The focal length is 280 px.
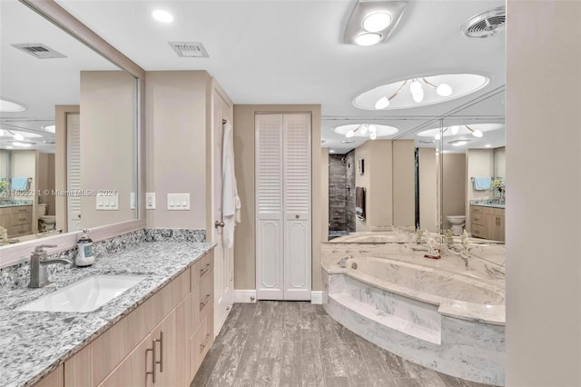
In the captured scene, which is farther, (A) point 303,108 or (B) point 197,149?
(A) point 303,108

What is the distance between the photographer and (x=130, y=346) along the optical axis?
1.13m

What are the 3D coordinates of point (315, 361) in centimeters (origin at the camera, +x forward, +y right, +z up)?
(219, 19, -129)

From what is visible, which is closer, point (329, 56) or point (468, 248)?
point (329, 56)

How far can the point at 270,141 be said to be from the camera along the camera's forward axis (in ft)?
10.7

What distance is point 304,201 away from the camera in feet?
10.7

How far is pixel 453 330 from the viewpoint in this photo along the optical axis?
201 centimetres

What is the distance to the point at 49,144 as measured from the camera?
1558mm

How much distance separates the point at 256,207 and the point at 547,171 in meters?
2.93

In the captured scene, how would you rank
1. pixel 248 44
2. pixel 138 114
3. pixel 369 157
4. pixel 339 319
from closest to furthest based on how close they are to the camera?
pixel 248 44 < pixel 138 114 < pixel 339 319 < pixel 369 157

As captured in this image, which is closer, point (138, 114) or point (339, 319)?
point (138, 114)

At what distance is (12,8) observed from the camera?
4.37 feet

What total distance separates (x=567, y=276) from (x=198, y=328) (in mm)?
1979

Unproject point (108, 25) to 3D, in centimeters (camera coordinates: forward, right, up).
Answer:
(169, -108, 99)

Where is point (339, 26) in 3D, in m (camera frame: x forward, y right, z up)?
(1.68, 0.29, 0.98)

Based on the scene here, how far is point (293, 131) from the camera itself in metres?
3.26

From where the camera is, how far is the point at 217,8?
153 cm

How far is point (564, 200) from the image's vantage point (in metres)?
0.45

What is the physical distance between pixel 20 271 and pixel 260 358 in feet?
5.42

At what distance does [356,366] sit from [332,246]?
1.79 m

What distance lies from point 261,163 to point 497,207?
239 cm

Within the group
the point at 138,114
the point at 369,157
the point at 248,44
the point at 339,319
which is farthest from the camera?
the point at 369,157

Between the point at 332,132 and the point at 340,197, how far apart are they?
2.94 feet
